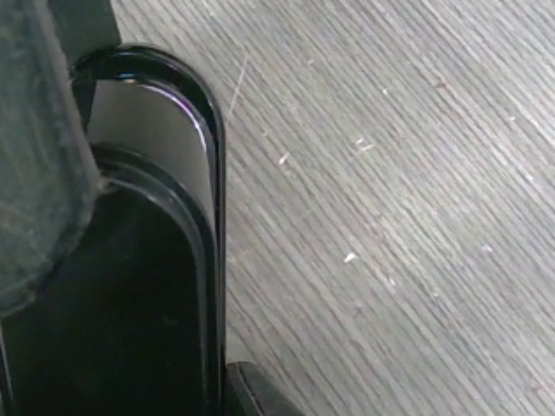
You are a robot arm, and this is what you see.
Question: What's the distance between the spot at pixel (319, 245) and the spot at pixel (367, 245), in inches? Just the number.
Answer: 0.5

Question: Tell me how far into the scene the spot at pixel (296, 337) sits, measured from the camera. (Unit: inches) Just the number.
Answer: 7.6

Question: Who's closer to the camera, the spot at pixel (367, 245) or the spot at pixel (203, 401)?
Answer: spot at pixel (203, 401)

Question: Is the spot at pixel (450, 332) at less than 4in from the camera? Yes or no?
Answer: No.

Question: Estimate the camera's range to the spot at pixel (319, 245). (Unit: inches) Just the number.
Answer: 7.9

